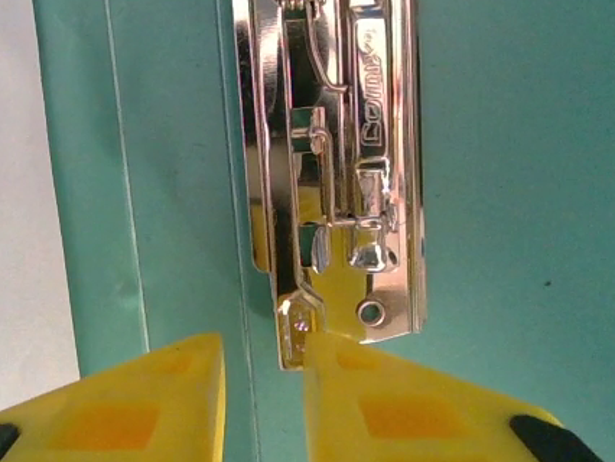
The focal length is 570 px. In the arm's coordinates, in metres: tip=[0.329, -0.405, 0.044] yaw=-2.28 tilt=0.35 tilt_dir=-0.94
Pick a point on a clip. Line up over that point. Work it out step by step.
Clip: at (348, 65)
Going straight down, the gripper lands at: (257, 323)
Gap right in the image ≈ 0.016 m
Gap up in the image ≈ 0.048 m
Image right, in the arm's axes = (cos(yaw), sin(yaw)) = (cos(-2.28), sin(-2.28)) = (-0.651, -0.759)
Image up, in the arm's axes = (-sin(yaw), cos(yaw)) = (0.759, -0.651)
Move = gap right * image right + gap up * image up = 0.016 * (-0.651, -0.759) + 0.048 * (0.759, -0.651) = (0.026, -0.043) m
New position = tip + move = (0.329, -0.405) + (0.026, -0.043) = (0.355, -0.448) m
Distance to move = sqrt(0.026^2 + (-0.043)^2) = 0.050 m
Lined up before moving (within 0.02 m)? 0.050 >= 0.02, so no
